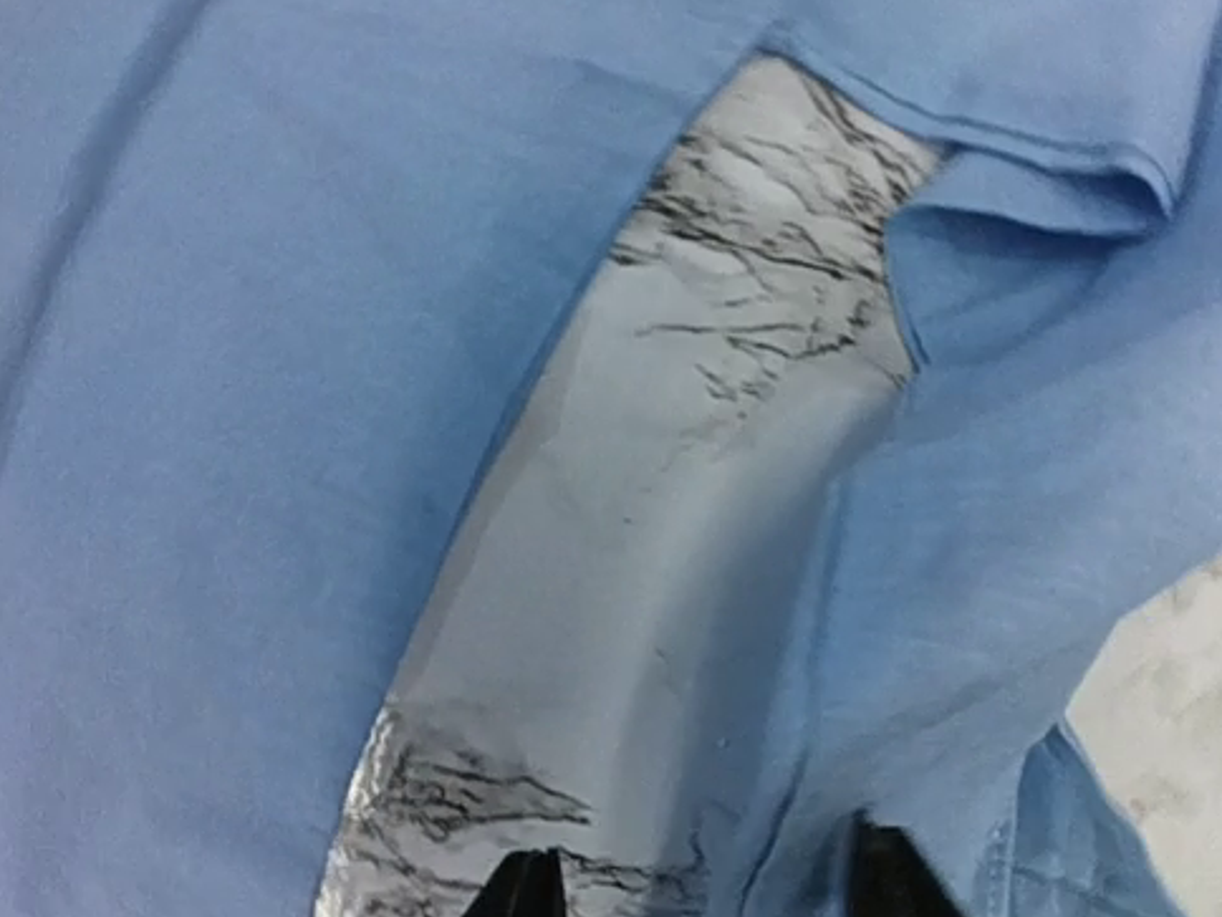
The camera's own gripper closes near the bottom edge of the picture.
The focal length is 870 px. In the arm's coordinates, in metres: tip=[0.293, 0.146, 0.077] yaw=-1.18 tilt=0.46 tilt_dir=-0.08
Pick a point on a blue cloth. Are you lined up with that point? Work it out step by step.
Blue cloth: at (278, 137)
Where the gripper would land: (606, 706)
Offset right in the picture ≈ -0.059 m
Offset up in the picture ≈ 0.106 m
Picture right, in the arm's axes = (cos(yaw), sin(yaw)) = (cos(-1.18), sin(-1.18)) = (0.381, -0.925)
Picture up, in the arm's axes = (-sin(yaw), cos(yaw)) = (0.925, 0.381)
Move = offset right × picture right + offset up × picture up = -0.059 × (0.381, -0.925) + 0.106 × (0.925, 0.381) = (0.076, 0.095) m
Target = tip + move = (0.293, 0.146) + (0.076, 0.095) = (0.369, 0.241) m
Length of the move = √(0.076² + 0.095²) = 0.122 m
Lined up (within 0.02 m)? 0.122 ≥ 0.02, so no
